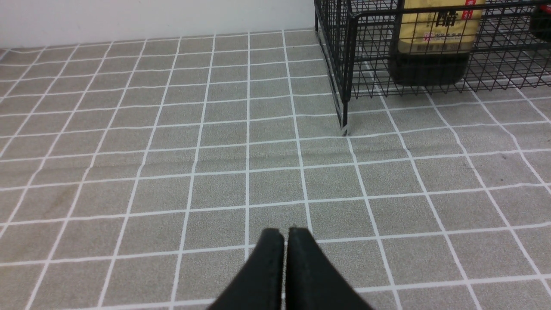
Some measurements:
Q1. Range to point column 5, row 18, in inches?
A1. 21.0 inches

Q2. Depth of the rack at column 347, row 86 from the viewer, in inches?
A2. 13.6 inches

Q3. Which one is farther, camera-wise: point column 438, row 170 or point column 290, row 118?
A3. Point column 290, row 118

Q4. At what distance from the camera does the broad bottle at column 430, row 51 appear, in inches?
A4. 13.2 inches

Q5. Does point column 69, row 278 or point column 86, row 134 sit farther from the camera?
A5. Point column 86, row 134

Q6. Say the depth of point column 168, row 147. Give it in inches.
A6. 14.9 inches

Q7. Distance, the broad bottle at column 430, row 51 to the rack at column 347, row 86, in inches?
A7. 3.0 inches

